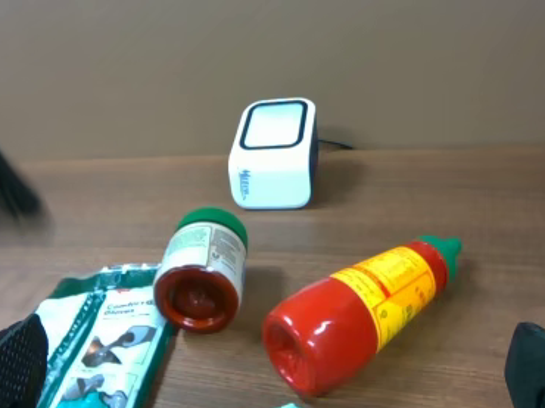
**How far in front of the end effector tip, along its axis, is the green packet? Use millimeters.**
201

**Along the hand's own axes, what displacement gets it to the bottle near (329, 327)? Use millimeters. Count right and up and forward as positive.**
(29, -127, 141)

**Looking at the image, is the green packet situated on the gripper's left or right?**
left

